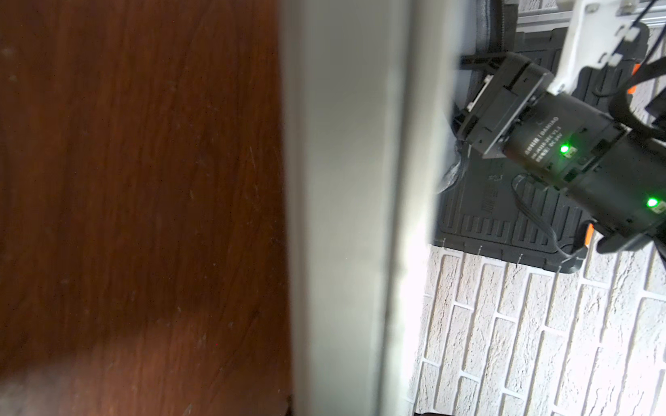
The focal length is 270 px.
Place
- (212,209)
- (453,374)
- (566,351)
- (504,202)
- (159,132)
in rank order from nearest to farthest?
1. (159,132)
2. (212,209)
3. (504,202)
4. (566,351)
5. (453,374)

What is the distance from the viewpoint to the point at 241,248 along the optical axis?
14.4cm

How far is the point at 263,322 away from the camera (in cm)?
16.9

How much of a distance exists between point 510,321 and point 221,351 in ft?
2.23

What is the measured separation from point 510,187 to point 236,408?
50.7cm

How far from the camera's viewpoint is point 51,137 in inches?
3.01

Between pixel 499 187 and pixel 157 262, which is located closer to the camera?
pixel 157 262

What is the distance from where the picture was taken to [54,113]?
0.08 m

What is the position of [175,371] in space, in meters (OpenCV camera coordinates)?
(-0.071, 0.069, 0.121)

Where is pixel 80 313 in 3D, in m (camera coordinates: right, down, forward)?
(-0.081, 0.032, 0.088)

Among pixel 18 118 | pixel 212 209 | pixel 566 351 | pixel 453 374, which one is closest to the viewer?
pixel 18 118

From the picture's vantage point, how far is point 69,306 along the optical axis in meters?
0.09

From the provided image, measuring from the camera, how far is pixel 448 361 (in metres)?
0.67

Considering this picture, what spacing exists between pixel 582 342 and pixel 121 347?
30.42 inches

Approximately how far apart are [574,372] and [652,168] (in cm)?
57.1

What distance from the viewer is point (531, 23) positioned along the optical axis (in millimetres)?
580

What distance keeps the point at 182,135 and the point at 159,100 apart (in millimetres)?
14

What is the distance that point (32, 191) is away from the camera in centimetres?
7.5

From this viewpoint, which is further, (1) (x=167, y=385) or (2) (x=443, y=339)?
(2) (x=443, y=339)

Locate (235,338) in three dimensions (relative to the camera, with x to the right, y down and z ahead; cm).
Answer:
(-5.5, 6.9, 15.1)

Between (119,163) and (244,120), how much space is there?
0.185ft

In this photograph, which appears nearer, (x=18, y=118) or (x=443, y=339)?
(x=18, y=118)

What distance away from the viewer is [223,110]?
0.12m
